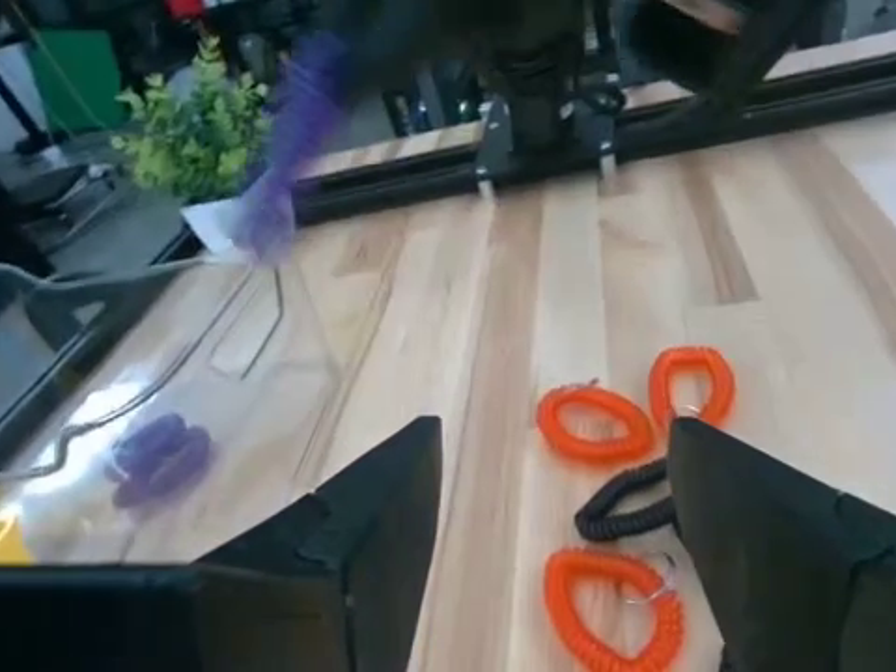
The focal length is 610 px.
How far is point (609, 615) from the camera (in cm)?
23.4
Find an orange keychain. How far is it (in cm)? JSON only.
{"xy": [609, 450], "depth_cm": 28.7}
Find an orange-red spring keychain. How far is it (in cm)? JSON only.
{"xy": [572, 562], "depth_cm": 24.7}
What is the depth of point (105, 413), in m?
0.43
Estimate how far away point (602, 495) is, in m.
0.27
